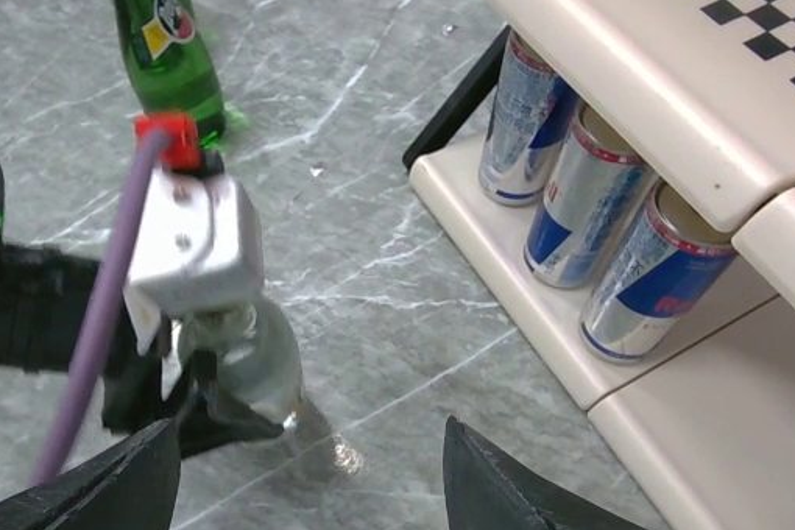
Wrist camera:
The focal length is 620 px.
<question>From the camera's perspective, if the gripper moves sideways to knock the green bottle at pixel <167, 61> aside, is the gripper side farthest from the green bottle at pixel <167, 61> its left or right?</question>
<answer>Right</answer>
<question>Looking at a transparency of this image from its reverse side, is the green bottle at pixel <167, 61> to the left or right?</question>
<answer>Right</answer>
